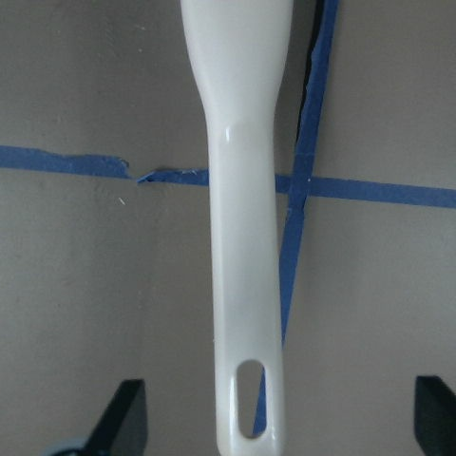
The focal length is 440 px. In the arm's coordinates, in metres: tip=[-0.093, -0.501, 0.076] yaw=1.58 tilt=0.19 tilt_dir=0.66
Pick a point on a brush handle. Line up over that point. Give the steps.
Brush handle: pixel (237, 38)
Where the gripper would land: (278, 390)
Error right in the picture ≈ -0.011 m
Error up in the picture ≈ 0.121 m
Picture right, in the arm's axes = (cos(yaw), sin(yaw)) = (cos(1.58), sin(1.58)) = (-0.009, 1.000)
Picture up, in the arm's axes = (-sin(yaw), cos(yaw)) = (-1.000, -0.009)
Move = error right × picture right + error up × picture up = -0.011 × (-0.009, 1.000) + 0.121 × (-1.000, -0.009) = (-0.121, -0.012) m
New position = tip + move = (-0.093, -0.501) + (-0.121, -0.012) = (-0.214, -0.513) m
Distance to move = √((-0.121)² + (-0.012)²) = 0.122 m
Lined up already (within 0.02 m)? 0.122 ≥ 0.02, so no
